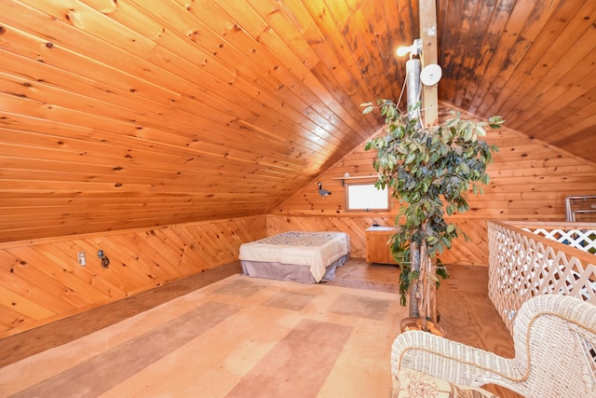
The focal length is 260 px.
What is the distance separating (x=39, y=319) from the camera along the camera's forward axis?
8.82 ft

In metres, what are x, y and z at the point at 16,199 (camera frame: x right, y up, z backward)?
(-2.22, 0.00, -2.03)

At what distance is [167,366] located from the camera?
6.41 feet

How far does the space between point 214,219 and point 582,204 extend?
5914 mm

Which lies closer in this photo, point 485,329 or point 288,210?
point 485,329

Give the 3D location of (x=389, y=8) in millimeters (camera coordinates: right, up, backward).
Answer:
(725, 1502, -2035)

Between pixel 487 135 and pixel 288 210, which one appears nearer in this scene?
pixel 487 135

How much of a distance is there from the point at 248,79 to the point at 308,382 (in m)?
2.27

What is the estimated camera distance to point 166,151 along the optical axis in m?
2.38

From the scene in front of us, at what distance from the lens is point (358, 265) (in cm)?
471

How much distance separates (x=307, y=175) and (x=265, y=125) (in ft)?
7.93

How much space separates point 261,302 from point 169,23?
2.77 m

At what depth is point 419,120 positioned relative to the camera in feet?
7.18

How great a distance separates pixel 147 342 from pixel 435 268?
8.50ft

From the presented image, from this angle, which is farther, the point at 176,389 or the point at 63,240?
the point at 63,240

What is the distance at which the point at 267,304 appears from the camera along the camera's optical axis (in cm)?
302

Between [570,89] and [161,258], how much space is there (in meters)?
5.06

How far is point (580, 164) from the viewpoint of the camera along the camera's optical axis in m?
3.81

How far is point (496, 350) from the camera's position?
2020mm

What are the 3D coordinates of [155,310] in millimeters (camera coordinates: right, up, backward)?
(-1630, -1274, -2936)

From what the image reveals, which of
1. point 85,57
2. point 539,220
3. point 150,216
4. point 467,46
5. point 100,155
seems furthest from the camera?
point 539,220

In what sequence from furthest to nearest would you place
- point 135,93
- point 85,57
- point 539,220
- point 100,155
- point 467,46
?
1. point 539,220
2. point 467,46
3. point 100,155
4. point 135,93
5. point 85,57

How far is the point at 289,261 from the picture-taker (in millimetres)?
3795
